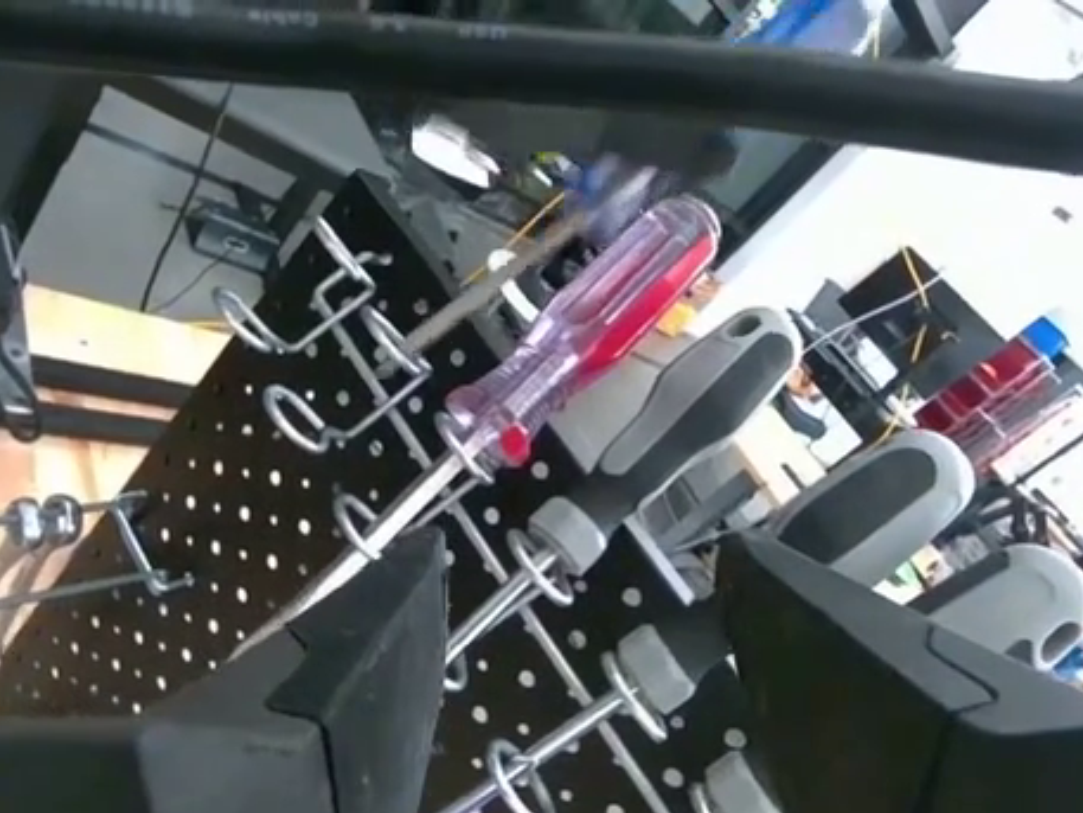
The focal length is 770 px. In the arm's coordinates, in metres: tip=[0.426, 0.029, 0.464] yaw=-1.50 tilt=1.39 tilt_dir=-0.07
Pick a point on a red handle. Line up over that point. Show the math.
Red handle: at (600, 309)
Going straight down, the gripper lands: below the picture
Gap right in the picture ≈ 0.026 m
Gap up in the picture ≈ 0.135 m
Picture right, in the arm's axes = (cos(yaw), sin(yaw)) = (cos(-1.50), sin(-1.50)) = (0.071, -0.997)
Picture up, in the arm's axes = (-sin(yaw), cos(yaw)) = (0.997, 0.071)
Move = gap right × picture right + gap up × picture up = 0.026 × (0.071, -0.997) + 0.135 × (0.997, 0.071) = (0.136, -0.016) m
Goal = tip + move = (0.426, 0.029) + (0.136, -0.016) = (0.562, 0.013) m
Length of the move = √(0.136² + (-0.016)²) = 0.137 m
Lined up before the move (within 0.02 m)? 0.137 ≥ 0.02, so no
